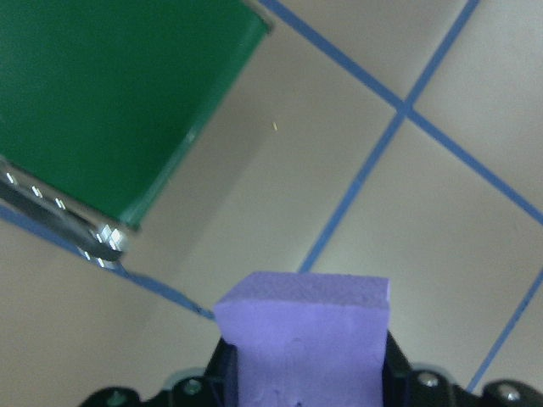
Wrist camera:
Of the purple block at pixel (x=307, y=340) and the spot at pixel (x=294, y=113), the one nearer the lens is the purple block at pixel (x=307, y=340).
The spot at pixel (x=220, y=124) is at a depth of 313 mm.
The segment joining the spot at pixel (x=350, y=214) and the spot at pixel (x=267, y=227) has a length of 77 mm.
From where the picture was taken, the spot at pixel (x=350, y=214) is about 353 mm away.
